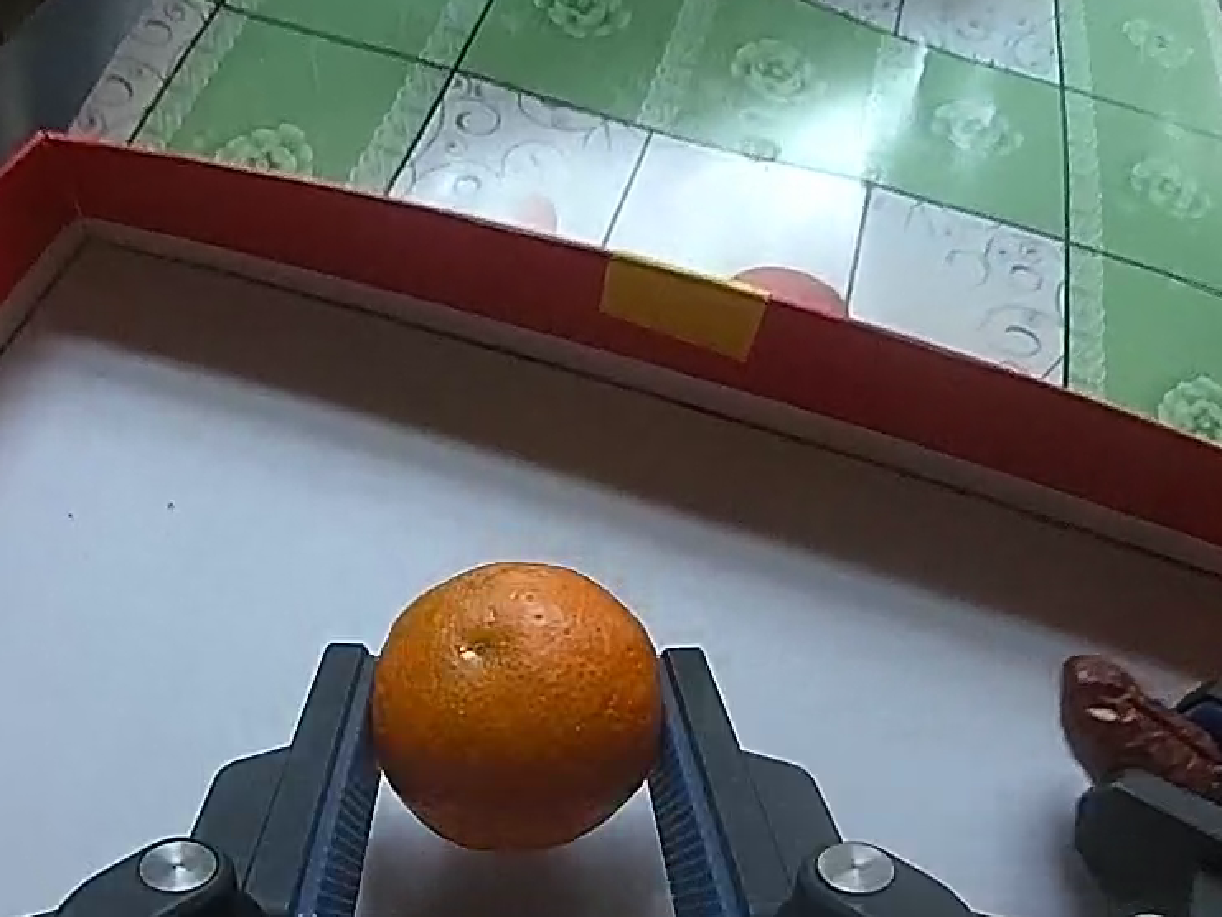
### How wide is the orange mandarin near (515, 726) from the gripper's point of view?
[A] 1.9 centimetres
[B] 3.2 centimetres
B

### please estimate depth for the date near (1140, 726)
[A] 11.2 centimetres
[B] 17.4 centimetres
A

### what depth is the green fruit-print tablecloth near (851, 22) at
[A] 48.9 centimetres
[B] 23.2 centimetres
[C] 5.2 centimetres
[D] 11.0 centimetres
B

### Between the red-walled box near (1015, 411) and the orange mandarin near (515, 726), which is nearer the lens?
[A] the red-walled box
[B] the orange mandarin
B

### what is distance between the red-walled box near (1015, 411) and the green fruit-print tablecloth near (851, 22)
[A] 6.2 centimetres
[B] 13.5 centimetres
B

